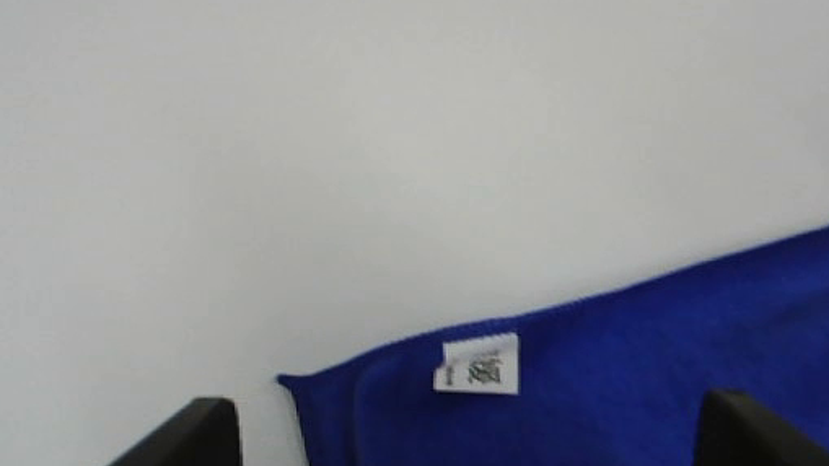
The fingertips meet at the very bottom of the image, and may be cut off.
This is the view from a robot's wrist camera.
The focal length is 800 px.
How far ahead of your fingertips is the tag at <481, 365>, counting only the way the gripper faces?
About 5.9 in.
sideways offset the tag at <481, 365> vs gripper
Roughly 0.3 in to the right.
